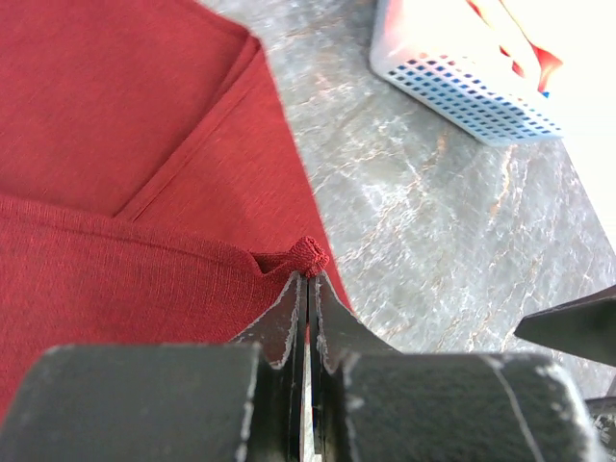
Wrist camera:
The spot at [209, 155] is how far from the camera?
about 261 millimeters

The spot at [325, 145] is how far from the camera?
about 320 millimeters

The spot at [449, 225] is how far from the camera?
about 380 millimeters

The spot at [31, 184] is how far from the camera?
about 205 millimeters

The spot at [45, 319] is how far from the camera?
about 180 millimeters

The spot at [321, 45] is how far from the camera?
about 344 millimeters

